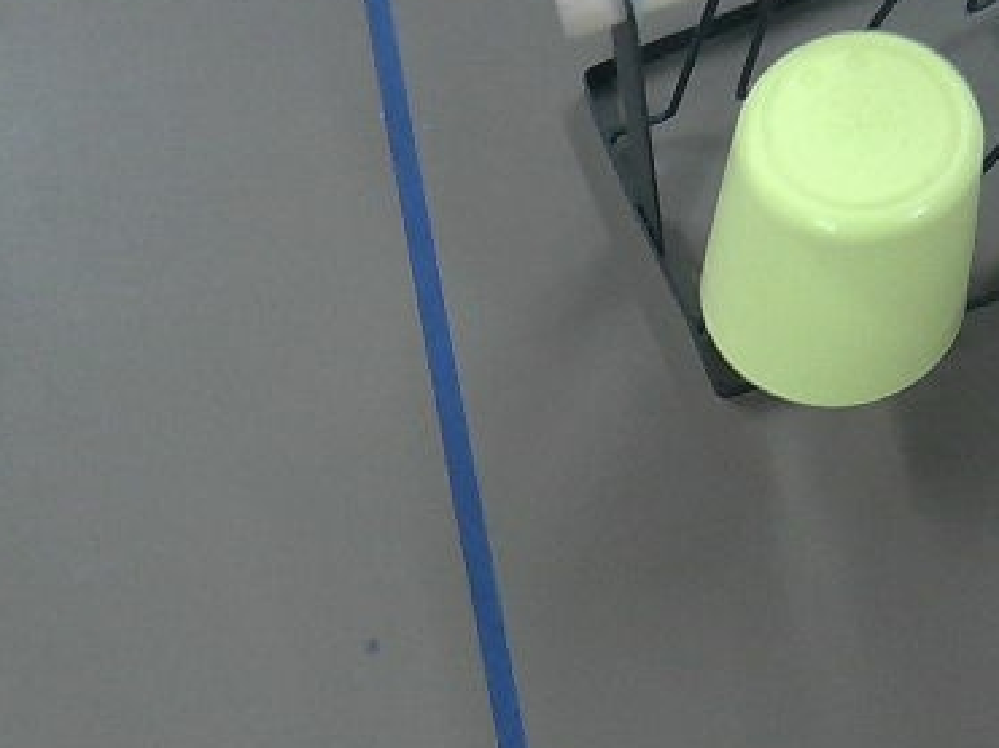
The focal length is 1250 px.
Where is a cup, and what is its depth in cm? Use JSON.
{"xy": [833, 286], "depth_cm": 31.7}
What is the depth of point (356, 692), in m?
0.458
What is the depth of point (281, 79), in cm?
49.5
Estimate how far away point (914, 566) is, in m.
0.439
